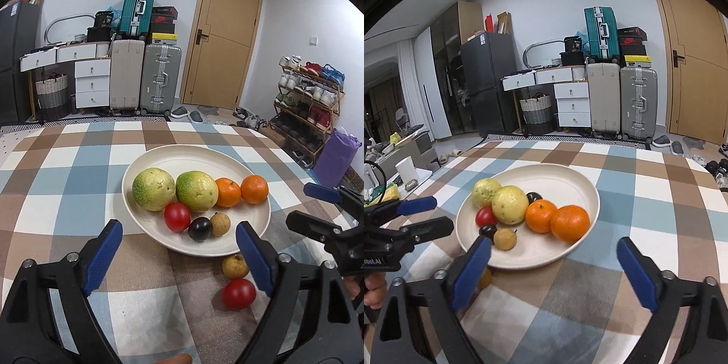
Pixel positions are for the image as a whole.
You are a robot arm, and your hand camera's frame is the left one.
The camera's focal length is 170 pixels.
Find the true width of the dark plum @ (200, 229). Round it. 3 centimeters
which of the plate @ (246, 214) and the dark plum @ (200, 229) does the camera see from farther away the plate
